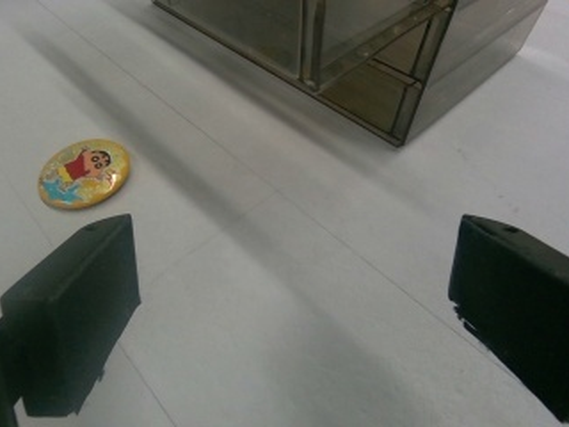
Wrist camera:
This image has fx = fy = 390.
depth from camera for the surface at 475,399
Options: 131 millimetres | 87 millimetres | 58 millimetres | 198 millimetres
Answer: 131 millimetres
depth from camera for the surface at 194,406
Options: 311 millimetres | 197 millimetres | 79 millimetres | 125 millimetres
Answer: 125 millimetres
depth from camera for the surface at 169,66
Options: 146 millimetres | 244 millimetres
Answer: 244 millimetres
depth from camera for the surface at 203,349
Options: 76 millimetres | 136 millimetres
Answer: 136 millimetres
